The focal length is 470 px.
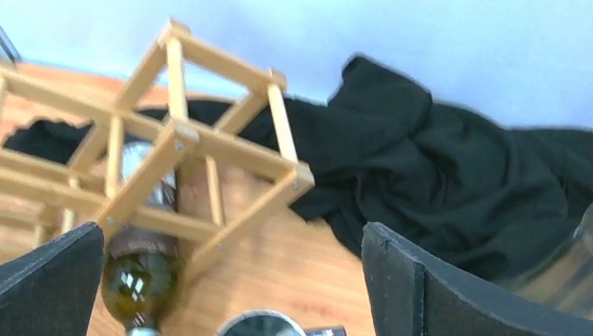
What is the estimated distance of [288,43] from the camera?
598 mm

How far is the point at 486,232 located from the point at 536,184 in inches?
3.01

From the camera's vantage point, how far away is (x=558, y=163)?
51.7 cm

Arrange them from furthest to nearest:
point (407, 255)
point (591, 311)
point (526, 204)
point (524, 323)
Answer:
point (526, 204), point (591, 311), point (407, 255), point (524, 323)

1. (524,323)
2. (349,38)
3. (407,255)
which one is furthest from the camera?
(349,38)

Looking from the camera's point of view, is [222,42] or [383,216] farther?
[222,42]

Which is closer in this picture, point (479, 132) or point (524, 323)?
point (524, 323)

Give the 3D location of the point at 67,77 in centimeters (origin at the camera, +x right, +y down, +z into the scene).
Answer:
(-37.5, -14.9, 73.1)

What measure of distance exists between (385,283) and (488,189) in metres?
0.384

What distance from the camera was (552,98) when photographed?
0.549 metres

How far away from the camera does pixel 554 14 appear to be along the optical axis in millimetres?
477

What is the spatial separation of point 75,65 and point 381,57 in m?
0.514

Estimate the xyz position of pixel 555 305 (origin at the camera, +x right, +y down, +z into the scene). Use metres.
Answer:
(0.116, 0.062, 0.221)

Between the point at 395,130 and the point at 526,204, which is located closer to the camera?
the point at 526,204

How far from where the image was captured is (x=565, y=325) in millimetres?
75

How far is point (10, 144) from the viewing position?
24.42 inches

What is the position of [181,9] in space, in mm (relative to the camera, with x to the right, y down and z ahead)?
(-153, -210, 604)

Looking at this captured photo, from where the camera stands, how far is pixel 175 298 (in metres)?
0.397

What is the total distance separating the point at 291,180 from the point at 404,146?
0.626 feet

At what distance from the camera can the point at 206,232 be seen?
411mm

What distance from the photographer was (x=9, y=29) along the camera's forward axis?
2.435ft

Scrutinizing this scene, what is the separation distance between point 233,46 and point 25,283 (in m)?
0.569

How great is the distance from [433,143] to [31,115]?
573 mm
